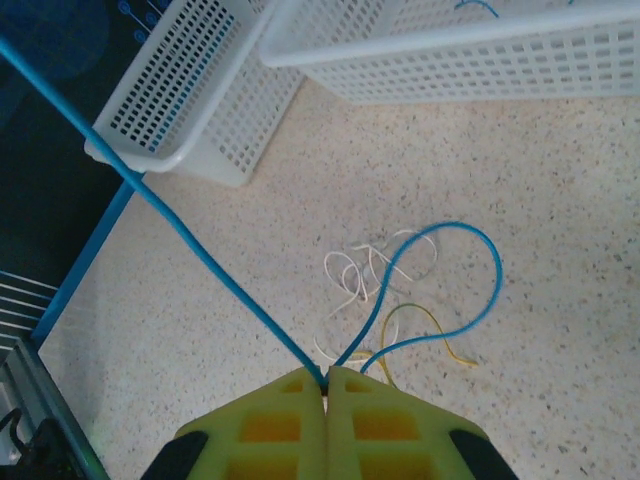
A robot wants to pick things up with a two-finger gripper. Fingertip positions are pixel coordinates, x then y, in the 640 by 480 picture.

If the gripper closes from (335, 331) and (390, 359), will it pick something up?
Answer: Yes

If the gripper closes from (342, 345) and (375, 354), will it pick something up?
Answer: Yes

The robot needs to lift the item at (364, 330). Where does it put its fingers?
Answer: [[359, 313], [389, 325]]

